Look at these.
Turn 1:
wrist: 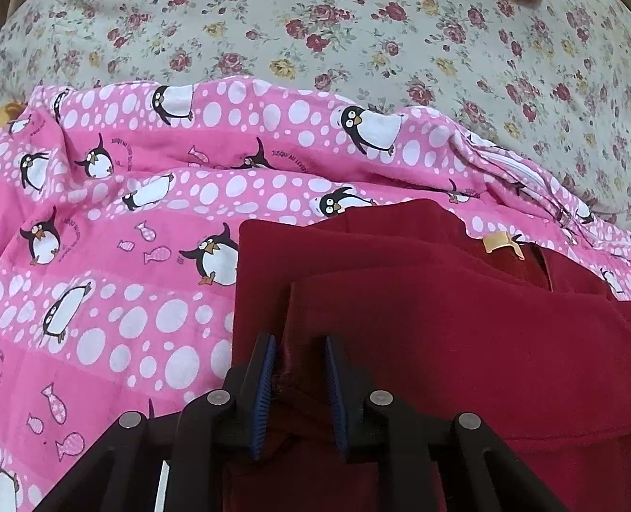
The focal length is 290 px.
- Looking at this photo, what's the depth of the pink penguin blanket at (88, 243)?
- 19.1cm.
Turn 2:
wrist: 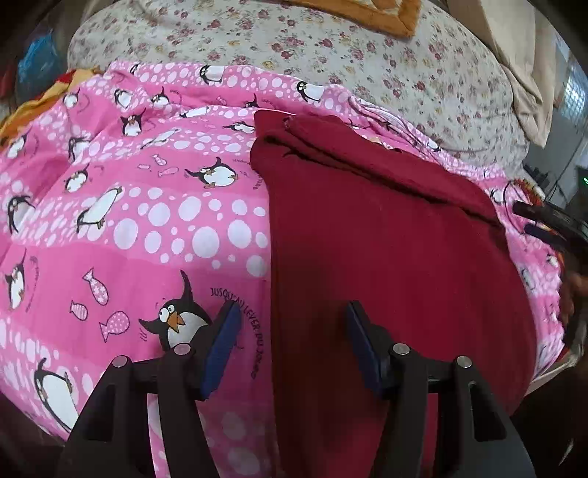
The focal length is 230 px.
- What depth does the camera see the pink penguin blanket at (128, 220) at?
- Maybe 13.0cm.
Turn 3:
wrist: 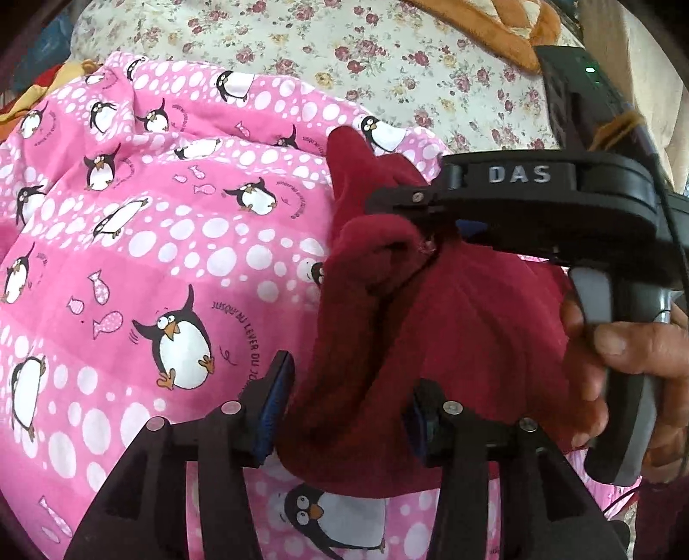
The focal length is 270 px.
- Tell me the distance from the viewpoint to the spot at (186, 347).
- About 11.6cm from the camera.
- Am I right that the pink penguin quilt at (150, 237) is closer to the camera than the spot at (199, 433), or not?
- no
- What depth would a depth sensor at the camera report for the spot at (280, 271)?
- Depth: 16.6cm.
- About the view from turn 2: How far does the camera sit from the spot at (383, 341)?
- It's roughly 8.0cm from the lens.
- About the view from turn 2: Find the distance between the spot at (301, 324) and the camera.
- It's roughly 11.4cm from the lens.
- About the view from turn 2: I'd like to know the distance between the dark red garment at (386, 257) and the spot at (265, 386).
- Best guess: 12.3cm.
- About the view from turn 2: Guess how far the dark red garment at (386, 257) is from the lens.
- It's roughly 16.2cm from the lens.
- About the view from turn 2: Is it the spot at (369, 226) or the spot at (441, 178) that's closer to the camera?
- The spot at (369, 226) is in front.
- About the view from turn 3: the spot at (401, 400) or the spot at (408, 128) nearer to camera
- It's the spot at (401, 400).
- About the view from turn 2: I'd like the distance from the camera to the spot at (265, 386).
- 10.2cm from the camera.
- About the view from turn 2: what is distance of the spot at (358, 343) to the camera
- 9.0cm.
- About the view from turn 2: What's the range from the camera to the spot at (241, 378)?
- The camera is 10.1cm from the spot at (241, 378).
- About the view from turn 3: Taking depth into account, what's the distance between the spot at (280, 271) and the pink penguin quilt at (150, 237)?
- Around 9.7cm.
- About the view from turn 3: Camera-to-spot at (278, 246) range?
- I'd say 17.8cm.
